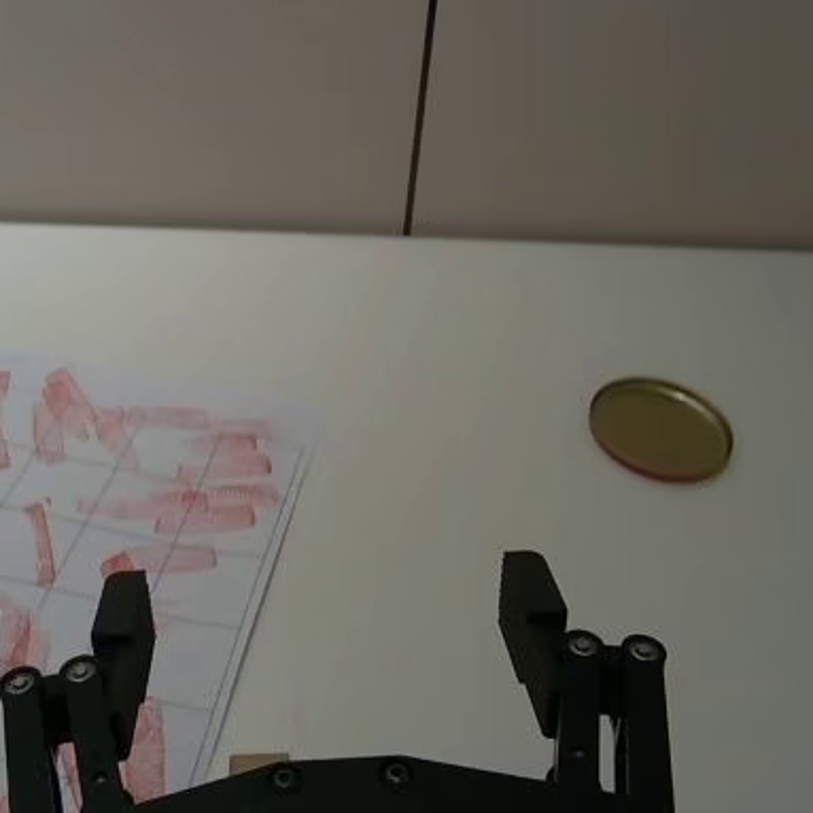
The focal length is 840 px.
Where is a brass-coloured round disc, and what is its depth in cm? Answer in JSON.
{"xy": [667, 434], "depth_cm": 38.6}
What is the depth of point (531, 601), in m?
0.164
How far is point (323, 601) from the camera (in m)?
0.323
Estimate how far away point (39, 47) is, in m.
0.447
